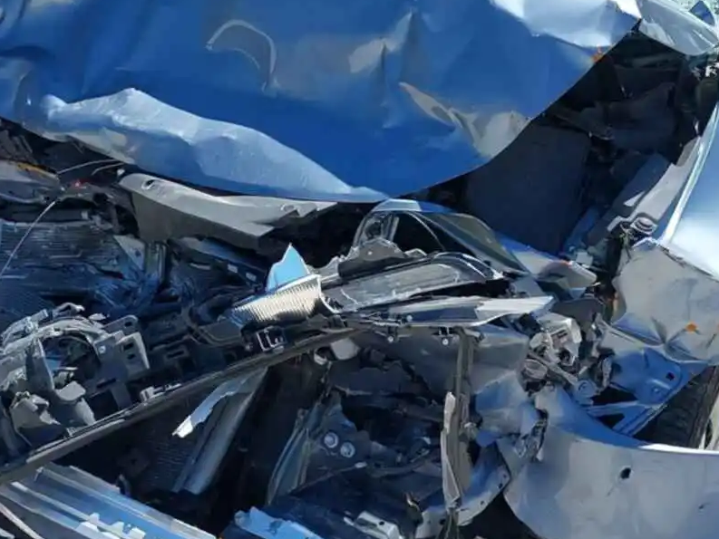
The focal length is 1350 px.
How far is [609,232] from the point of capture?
2.60 m

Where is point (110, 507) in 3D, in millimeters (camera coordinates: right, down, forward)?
(-450, 431, 2400)

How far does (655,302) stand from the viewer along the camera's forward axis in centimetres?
256

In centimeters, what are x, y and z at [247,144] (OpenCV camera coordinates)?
(-23, -25, 271)

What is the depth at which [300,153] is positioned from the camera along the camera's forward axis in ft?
8.82

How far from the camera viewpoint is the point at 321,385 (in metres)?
2.61

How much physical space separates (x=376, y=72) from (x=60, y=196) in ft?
2.52

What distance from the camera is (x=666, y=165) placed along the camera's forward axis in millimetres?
2719

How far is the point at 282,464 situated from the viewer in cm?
260

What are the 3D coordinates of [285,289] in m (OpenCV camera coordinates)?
(-0.13, 0.04, 2.41)

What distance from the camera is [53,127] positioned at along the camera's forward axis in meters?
2.86

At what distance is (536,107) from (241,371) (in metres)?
0.75

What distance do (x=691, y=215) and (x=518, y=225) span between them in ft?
1.25

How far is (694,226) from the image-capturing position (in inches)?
102

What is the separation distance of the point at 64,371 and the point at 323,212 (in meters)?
0.60

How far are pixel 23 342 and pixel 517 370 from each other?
0.90 metres

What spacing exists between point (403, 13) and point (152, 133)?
568mm

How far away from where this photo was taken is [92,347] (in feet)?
8.05
